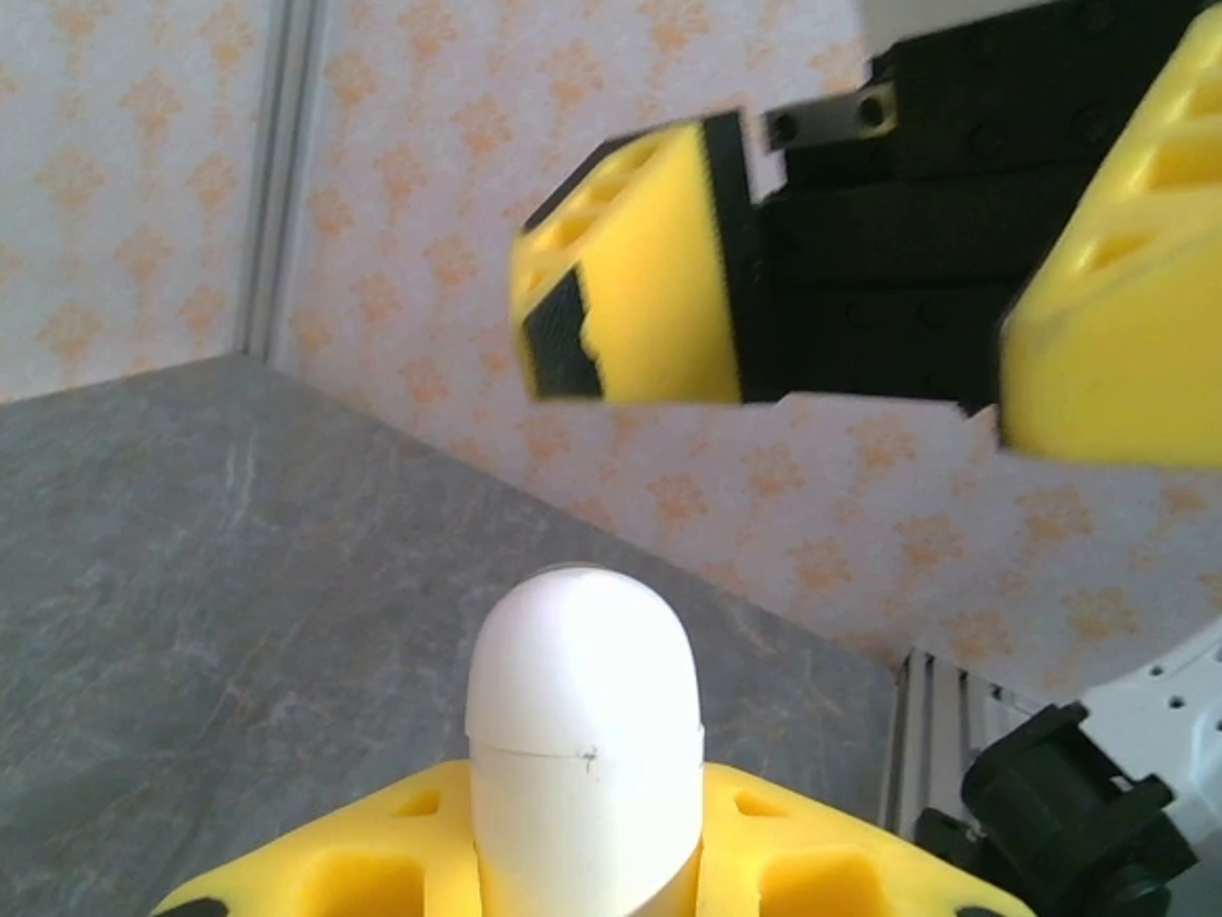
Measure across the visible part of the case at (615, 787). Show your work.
True size ≈ 2.0 cm
Opposite edges: (470, 787), (703, 787)
Apparent size = 703 - 470 = 233 px
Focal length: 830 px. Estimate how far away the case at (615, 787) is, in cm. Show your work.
Distance from the camera = focal length * true size / apparent size = 830 * 2.0 / 233 = 7.1 cm
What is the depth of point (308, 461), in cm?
69.6
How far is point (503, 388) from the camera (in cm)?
80.3
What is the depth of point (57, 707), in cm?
41.1
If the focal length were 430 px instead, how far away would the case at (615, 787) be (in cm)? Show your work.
Distance from the camera = focal length * true size / apparent size = 430 * 2.0 / 233 = 3.7 cm
